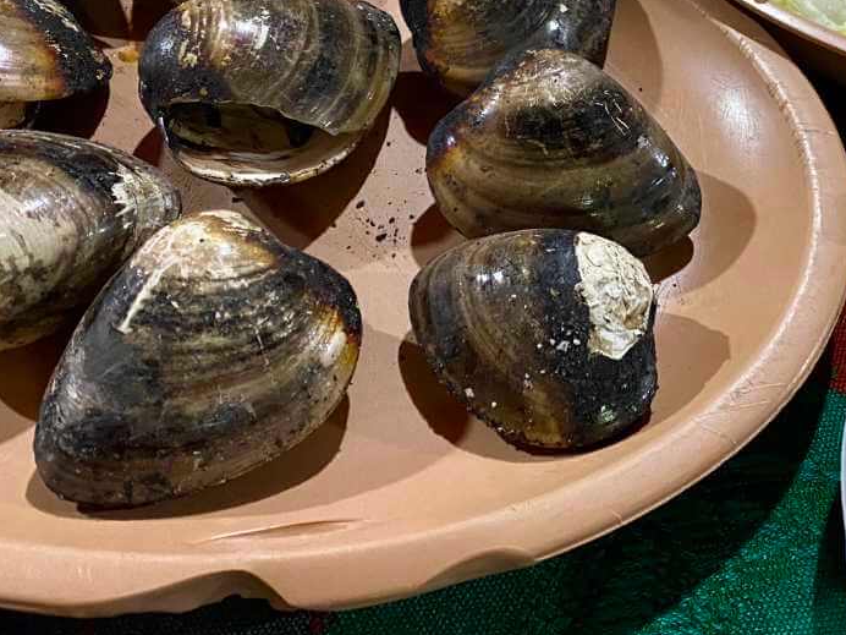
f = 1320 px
In the real scene, the point at 228,499 and the clam shell with white patch at 197,365 are separated by 37 mm, point to point.
The range from the camera to the clam shell with white patch at 197,365 is 299 mm.
As for the point at 176,118 and the point at 228,499, the farther away is the point at 176,118.
Taking depth into account, the point at 673,527 and the point at 176,118 are 170 mm apart.
